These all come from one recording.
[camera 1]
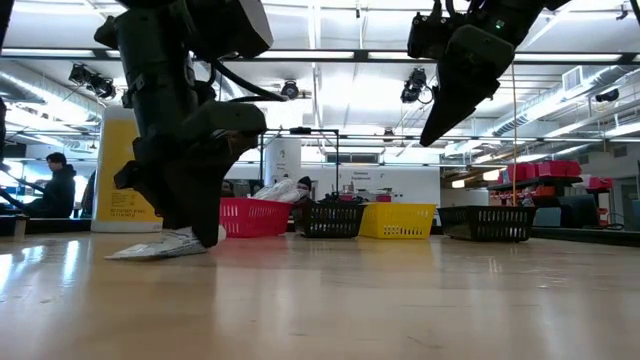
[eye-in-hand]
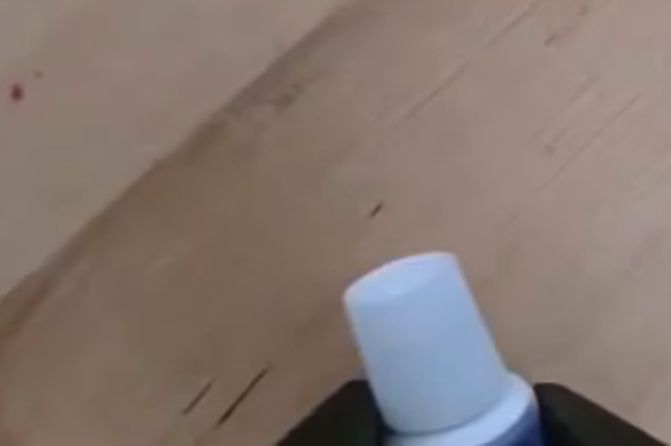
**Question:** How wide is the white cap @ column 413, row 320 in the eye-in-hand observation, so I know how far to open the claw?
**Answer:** 1.6 centimetres

